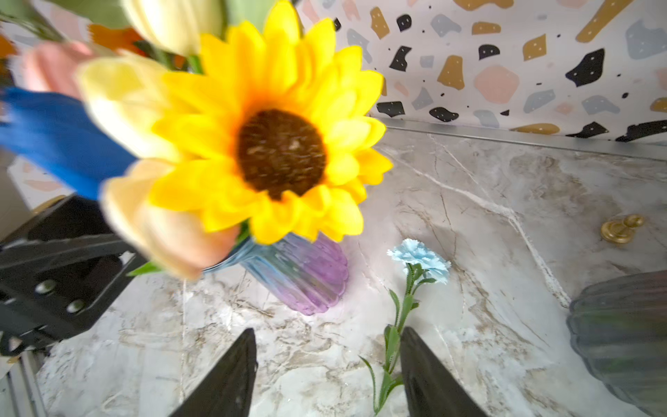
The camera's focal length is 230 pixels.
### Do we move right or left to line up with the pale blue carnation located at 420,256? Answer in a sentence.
To bring the tool in line with the pale blue carnation located at 420,256, nudge it right.

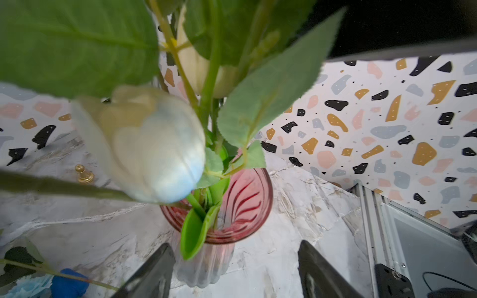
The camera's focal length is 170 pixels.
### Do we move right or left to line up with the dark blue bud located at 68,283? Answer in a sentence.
To bring the tool in line with the dark blue bud located at 68,283, nudge it left.

